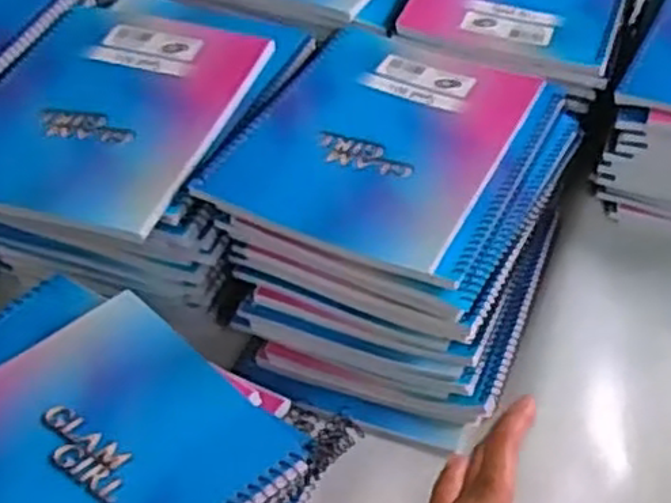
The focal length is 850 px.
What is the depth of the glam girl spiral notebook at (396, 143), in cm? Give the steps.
Endpoints: (191, 190), (557, 91)
Real size ≈ 23.1 cm
Apparent size = √((557 − 191)² + (190 − 91)²) = 379 px
Distance from the camera = focal length × real size / apparent size = 850 × 23.1 / 379 = 51.8 cm
